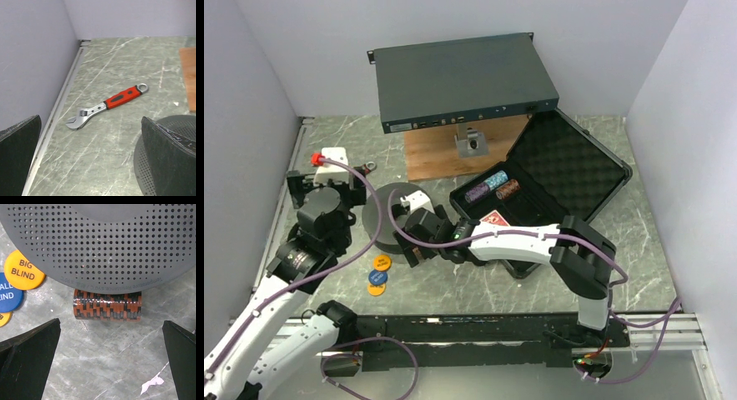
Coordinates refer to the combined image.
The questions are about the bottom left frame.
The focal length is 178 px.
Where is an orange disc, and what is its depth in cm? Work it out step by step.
Location: (23, 270)
Endpoints: (6, 259), (36, 287)
Span in pixels = √((36 - 6)² + (287 - 259)²) = 41 px
True span ≈ 4.9 cm
Distance = focal length · true span / span in pixels = 178 · 4.9 / 41 = 21.3 cm
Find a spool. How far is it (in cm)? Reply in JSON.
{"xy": [116, 240], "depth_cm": 13.7}
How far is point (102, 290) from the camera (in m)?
0.141
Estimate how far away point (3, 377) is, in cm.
7.6
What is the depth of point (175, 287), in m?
0.201
